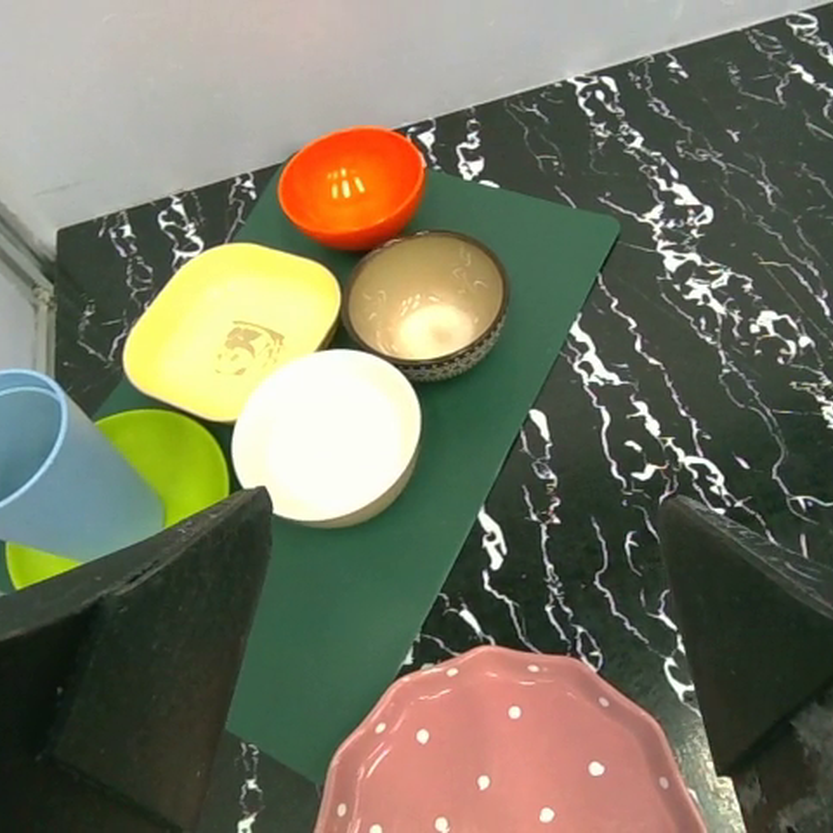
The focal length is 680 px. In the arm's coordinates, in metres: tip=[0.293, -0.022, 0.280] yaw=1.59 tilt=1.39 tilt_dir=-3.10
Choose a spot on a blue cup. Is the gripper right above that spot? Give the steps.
Blue cup: pixel (13, 464)
Going straight down, the gripper lands at: (522, 691)
Gap right in the picture: about -0.287 m
Gap up in the picture: about 0.112 m
Picture right, in the arm's axes = (cos(yaw), sin(yaw)) = (cos(1.59), sin(1.59)) = (-0.019, 1.000)
Picture up, in the arm's axes = (-sin(yaw), cos(yaw)) = (-1.000, -0.019)
Move = gap right * picture right + gap up * picture up = -0.287 * (-0.019, 1.000) + 0.112 * (-1.000, -0.019) = (-0.107, -0.289) m
New position = tip + move = (0.293, -0.022) + (-0.107, -0.289) = (0.186, -0.311) m
Length of the move = sqrt((-0.107)^2 + (-0.289)^2) = 0.308 m
Lined up (within 0.02 m)? 0.308 >= 0.02, so no
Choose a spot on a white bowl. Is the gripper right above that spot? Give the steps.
White bowl: pixel (328, 429)
Going straight down, the gripper lands at: (522, 691)
Gap right in the picture: about -0.120 m
Gap up in the picture: about 0.155 m
Picture right, in the arm's axes = (cos(yaw), sin(yaw)) = (cos(1.59), sin(1.59)) = (-0.019, 1.000)
Picture up, in the arm's axes = (-sin(yaw), cos(yaw)) = (-1.000, -0.019)
Move = gap right * picture right + gap up * picture up = -0.120 * (-0.019, 1.000) + 0.155 * (-1.000, -0.019) = (-0.153, -0.123) m
New position = tip + move = (0.293, -0.022) + (-0.153, -0.123) = (0.140, -0.145) m
Length of the move = sqrt((-0.153)^2 + (-0.123)^2) = 0.196 m
Lined up (within 0.02 m)? 0.196 >= 0.02, so no
